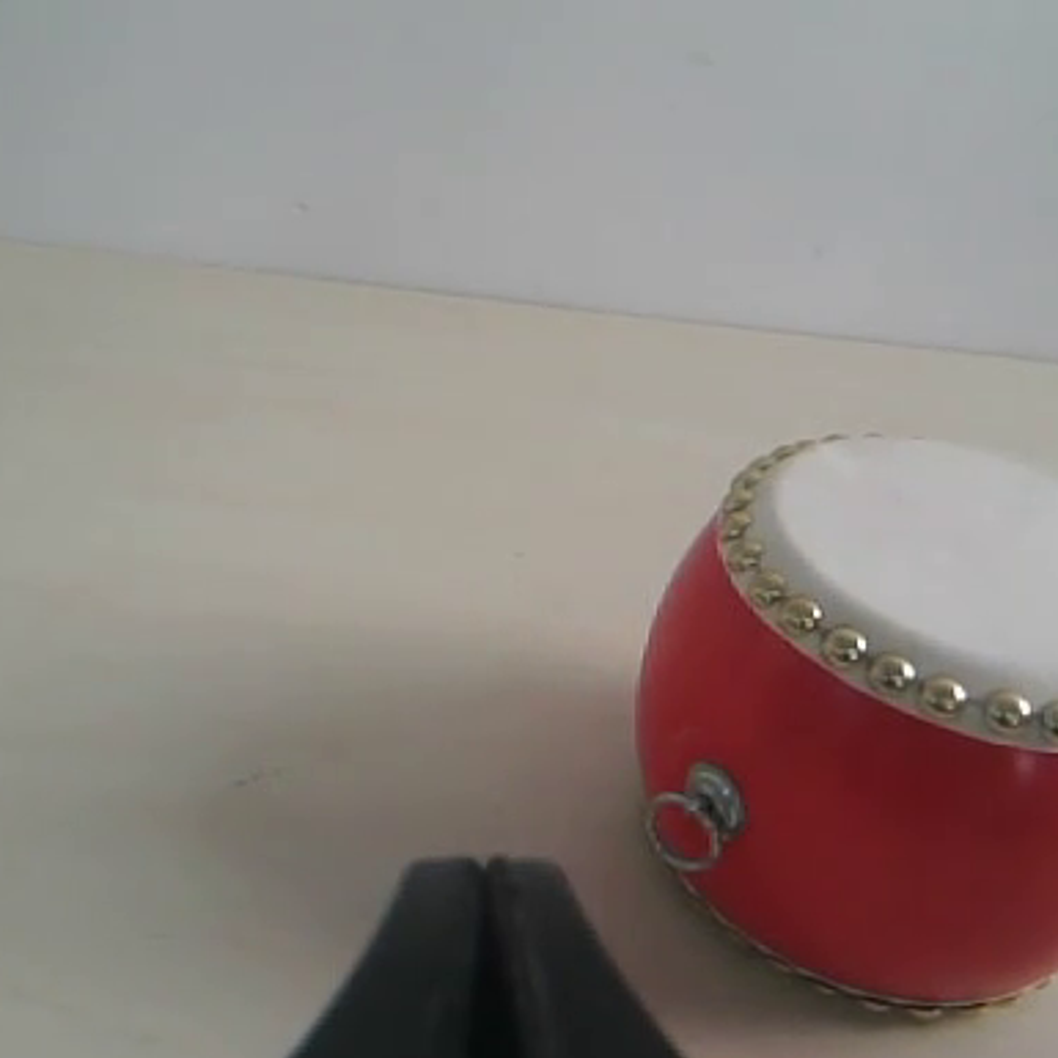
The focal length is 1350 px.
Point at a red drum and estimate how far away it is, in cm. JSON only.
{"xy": [935, 746], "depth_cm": 28.4}
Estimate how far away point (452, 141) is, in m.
0.638
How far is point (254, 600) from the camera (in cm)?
44.8
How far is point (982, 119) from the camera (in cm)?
64.3
